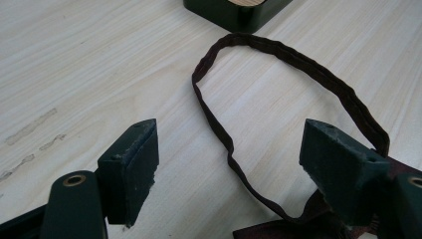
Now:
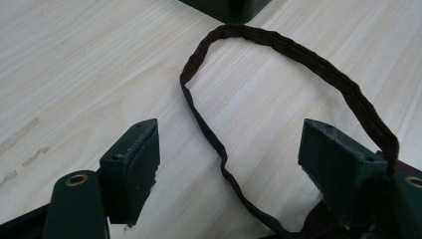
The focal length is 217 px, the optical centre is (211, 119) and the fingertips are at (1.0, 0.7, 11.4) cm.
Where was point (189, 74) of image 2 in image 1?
[200, 75]
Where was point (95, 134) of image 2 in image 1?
[109, 125]
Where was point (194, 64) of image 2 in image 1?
[205, 66]
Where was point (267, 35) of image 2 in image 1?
[271, 44]
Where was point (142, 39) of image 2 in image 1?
[156, 43]
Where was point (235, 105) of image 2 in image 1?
[241, 104]
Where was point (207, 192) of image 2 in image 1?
[214, 180]
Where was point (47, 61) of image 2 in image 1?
[67, 58]
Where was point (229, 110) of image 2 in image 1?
[235, 108]
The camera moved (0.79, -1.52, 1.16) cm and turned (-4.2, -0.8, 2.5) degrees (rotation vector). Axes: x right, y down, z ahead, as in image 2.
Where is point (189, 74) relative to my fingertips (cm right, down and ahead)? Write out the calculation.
In image 1: (200, 75)
Lens distortion: small
With the camera's turn undone = (200, 75) rotated by (4.2, 0.8, -2.5) degrees = (201, 59)
Disparity in y = 59 − 74 = -15 px
Pixels from centre = 59 − 119 = -60 px
Depth = (focal length × move down − pixels from centre × move ahead) ÷ disparity = (217 × (-1.52) − (-60) × 1.16) ÷ (-15) = (-329.84 − (-69.6)) ÷ (-15) = -260.24 ÷ (-15) = 17.3 cm
Right of the camera = (x − centre x) × depth ÷ focal length = (189 − 211) × 17.3 ÷ 217 = -1.8 cm
Down from the camera = (y − centre y) × depth ÷ focal length = (74 − 119) × 17.3 ÷ 217 = -3.6 cm
From the fingertips = (right, down, depth) − fingertips = (-1.8, -3.6, 17.3) − (1.0, 0.7, 11.4) = (-2.8, -4.3, 5.9) cm
Between the fingers? no
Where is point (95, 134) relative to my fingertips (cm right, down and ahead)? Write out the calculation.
In image 1: (109, 125)
Lens distortion: small
With the camera's turn undone = (109, 125) rotated by (4.2, 0.8, -2.5) degrees = (113, 113)
Disparity in y = 113 − 134 = -21 px
Pixels from centre = 113 − 119 = -6 px
Depth = (focal length × move down − pixels from centre × move ahead) ÷ disparity = (217 × (-1.52) − (-6) × 1.16) ÷ (-21) = (-329.84 − (-6.96)) ÷ (-21) = -322.88 ÷ (-21) = 15.4 cm
Right of the camera = (x − centre x) × depth ÷ focal length = (95 − 211) × 15.4 ÷ 217 = -8.2 cm
Down from the camera = (y − centre y) × depth ÷ focal length = (134 − 119) × 15.4 ÷ 217 = 1.1 cm
From the fingertips = (right, down, depth) − fingertips = (-8.2, 1.1, 15.4) − (1.0, 0.7, 11.4) = (-9.2, 0.4, 4.0) cm
Between the fingers? no
